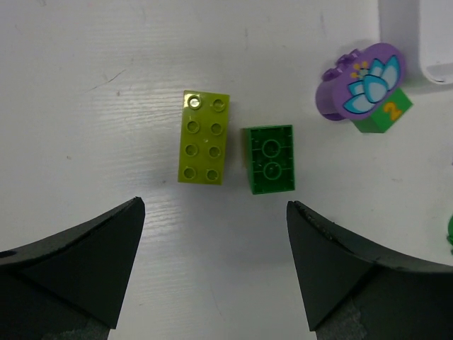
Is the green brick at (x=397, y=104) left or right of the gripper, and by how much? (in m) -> right: 0.136 m
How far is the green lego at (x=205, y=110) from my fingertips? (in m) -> 0.071 m
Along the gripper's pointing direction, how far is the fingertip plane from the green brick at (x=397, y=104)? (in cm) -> 9.3 cm
